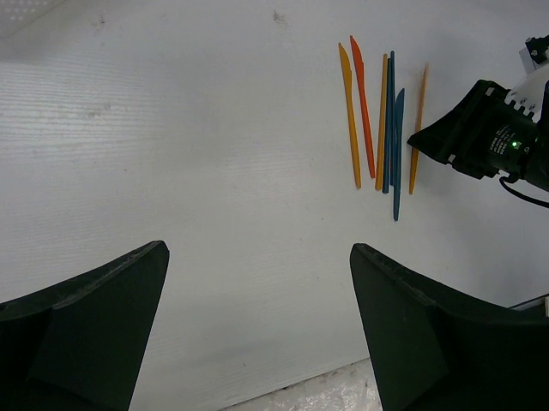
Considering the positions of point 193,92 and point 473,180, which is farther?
point 473,180

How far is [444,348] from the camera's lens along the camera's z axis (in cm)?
7.0

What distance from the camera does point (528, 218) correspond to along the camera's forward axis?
1.904 feet

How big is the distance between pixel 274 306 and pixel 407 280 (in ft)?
1.01

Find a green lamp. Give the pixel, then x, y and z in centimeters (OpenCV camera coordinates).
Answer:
(513,144), at (24.9, -6.8, 34.1)

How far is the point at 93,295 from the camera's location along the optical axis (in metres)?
0.09

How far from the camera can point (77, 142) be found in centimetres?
31.1

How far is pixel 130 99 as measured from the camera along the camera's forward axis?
0.33 meters

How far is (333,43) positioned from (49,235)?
1.265 feet

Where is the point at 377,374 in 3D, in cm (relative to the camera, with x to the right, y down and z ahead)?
(3.6, 5.7, 11.5)

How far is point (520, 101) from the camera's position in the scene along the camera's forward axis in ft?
1.17

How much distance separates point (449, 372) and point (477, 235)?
0.54 m

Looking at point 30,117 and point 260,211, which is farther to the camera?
point 260,211

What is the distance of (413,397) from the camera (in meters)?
0.09

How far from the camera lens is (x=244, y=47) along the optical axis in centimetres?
37.7

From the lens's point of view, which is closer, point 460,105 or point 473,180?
point 460,105

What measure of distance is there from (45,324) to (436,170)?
1.705ft

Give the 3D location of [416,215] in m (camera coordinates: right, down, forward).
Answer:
(0.207, 0.007, 0.477)
